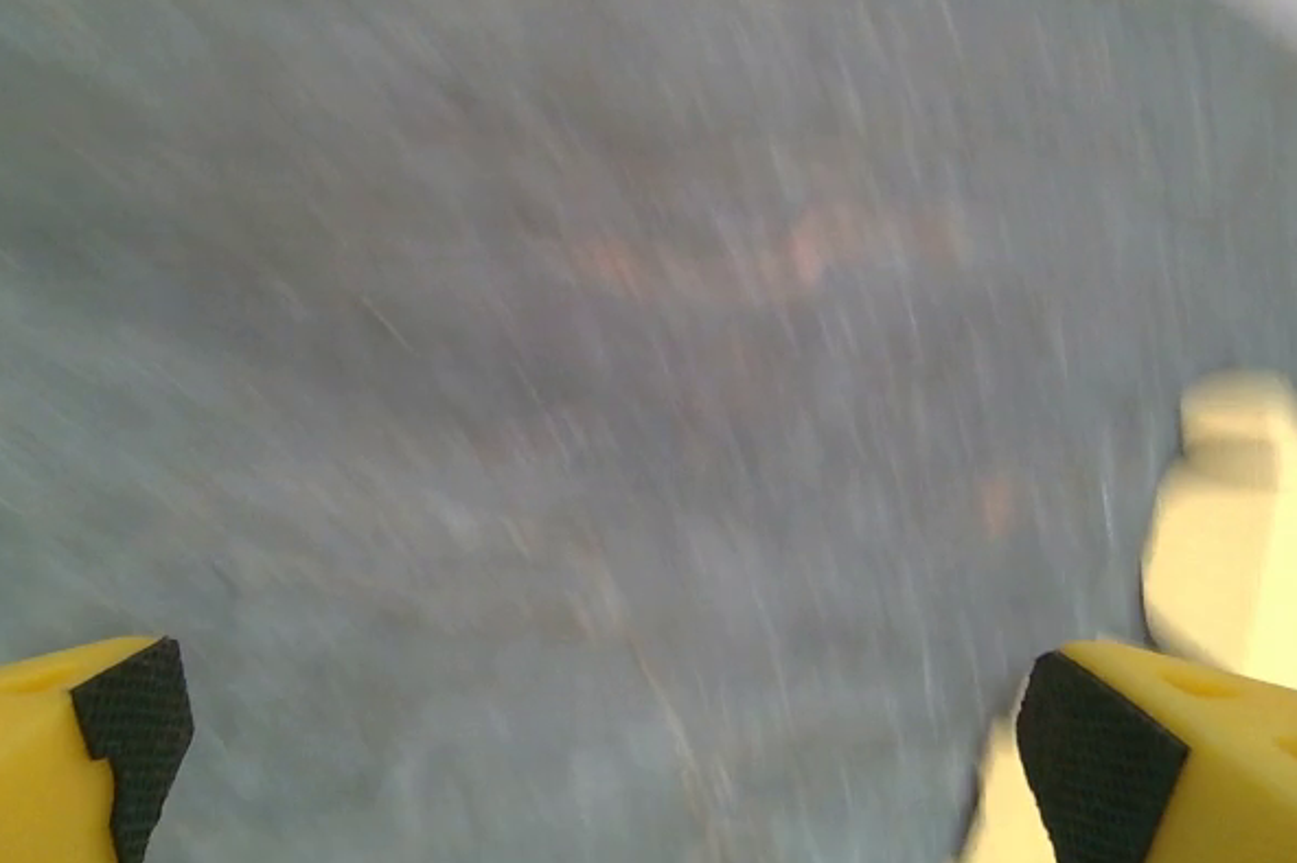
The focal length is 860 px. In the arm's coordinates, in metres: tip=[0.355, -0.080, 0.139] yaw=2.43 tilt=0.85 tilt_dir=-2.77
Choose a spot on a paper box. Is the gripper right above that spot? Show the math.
Paper box: at (1234, 535)
Where the gripper would land: (360, 642)
Error right in the picture ≈ 0.326 m
Error up in the picture ≈ 0.031 m
Picture right, in the arm's axes = (cos(yaw), sin(yaw)) = (cos(2.43), sin(2.43)) = (-0.757, 0.653)
Picture up, in the arm's axes = (-sin(yaw), cos(yaw)) = (-0.653, -0.757)
Move = error right · picture right + error up · picture up = 0.326 · (-0.757, 0.653) + 0.031 · (-0.653, -0.757) = (-0.267, 0.189) m
Target = tip + move = (0.355, -0.080) + (-0.267, 0.189) = (0.088, 0.109) m
Length of the move = √((-0.267)² + 0.189²) = 0.327 m
Lined up (within 0.02 m)? 0.327 ≥ 0.02, so no
